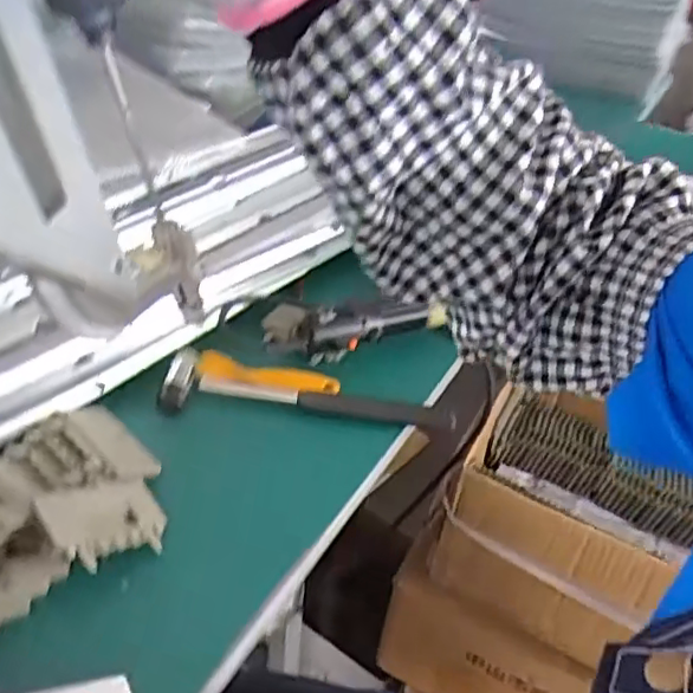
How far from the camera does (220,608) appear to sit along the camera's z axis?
0.62 meters

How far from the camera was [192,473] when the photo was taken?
597 millimetres

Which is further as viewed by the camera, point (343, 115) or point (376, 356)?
point (376, 356)

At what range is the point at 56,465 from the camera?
48.6 centimetres

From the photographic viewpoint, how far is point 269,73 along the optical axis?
253mm

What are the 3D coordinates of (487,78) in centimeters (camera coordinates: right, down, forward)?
(5.4, -10.3, 26.7)

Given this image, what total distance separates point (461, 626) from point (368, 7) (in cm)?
68.1

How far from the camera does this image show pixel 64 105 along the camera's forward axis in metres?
0.20

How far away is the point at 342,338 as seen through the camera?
0.62 metres

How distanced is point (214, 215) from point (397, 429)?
0.30m

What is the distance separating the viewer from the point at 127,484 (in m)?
0.49

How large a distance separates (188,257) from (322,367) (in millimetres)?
353

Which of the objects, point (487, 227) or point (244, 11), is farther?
point (487, 227)

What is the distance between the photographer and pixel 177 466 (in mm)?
591

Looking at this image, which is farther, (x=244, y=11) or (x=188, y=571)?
(x=188, y=571)

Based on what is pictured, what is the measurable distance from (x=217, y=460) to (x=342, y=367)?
140mm

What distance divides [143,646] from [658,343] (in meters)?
0.51

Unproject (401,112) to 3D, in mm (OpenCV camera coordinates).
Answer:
(20, -84, 251)

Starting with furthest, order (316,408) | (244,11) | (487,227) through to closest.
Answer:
(316,408) → (487,227) → (244,11)

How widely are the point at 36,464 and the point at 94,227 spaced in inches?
12.69

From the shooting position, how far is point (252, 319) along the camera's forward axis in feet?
2.19

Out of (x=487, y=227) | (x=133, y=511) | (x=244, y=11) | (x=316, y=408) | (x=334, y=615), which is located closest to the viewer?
(x=244, y=11)

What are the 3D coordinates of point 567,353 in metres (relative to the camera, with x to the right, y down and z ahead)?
(0.104, 0.003, 0.328)
